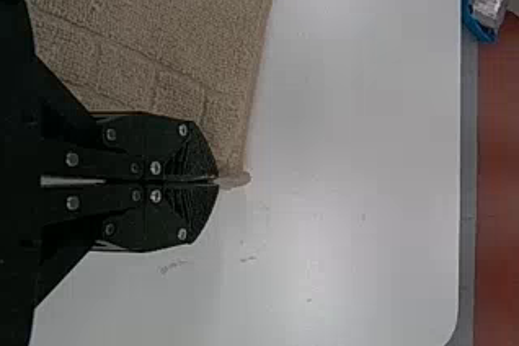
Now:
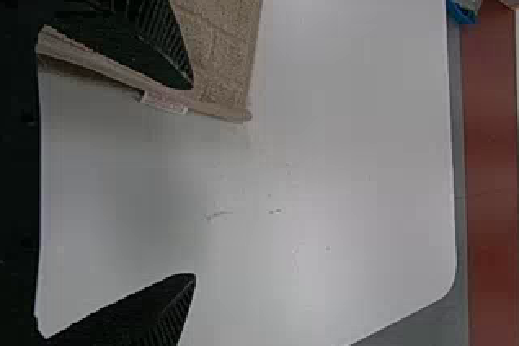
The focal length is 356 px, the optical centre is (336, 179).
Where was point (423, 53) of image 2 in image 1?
[433, 80]
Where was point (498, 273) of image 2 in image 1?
[506, 298]
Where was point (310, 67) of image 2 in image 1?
[302, 96]
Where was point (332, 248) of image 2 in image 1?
[315, 299]
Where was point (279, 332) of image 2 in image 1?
out of view
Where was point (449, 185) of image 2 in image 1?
[455, 224]
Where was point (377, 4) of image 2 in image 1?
[384, 26]
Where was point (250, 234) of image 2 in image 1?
[218, 286]
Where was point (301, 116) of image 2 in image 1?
[287, 151]
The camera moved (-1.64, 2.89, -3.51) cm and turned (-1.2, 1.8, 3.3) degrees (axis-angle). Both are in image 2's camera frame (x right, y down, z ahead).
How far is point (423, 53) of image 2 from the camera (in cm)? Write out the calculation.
Match in image 1: (433, 80)
Lens distortion: small
Without the rotation = (433, 80) rotated by (1.2, -1.8, -3.3) degrees = (416, 68)
Disparity in y = 68 - 53 = 15 px
Pixels from centre = 68 - 179 = -111 px
Depth = (focal length · move down - pixels from centre · move ahead) / disparity = (356 · 2.89 - (-111) · (-3.51)) / 15 = (1028.84 - 389.61) / 15 = 639.23 / 15 = 42.6 cm
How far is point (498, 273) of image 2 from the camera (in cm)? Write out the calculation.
Match in image 1: (506, 298)
Lens distortion: small
Without the rotation = (506, 298) rotated by (1.2, -1.8, -3.3) degrees = (498, 279)
Disparity in y = 279 - 273 = 6 px, too small to triangulate
Depth by eye ≈ 244.3 cm
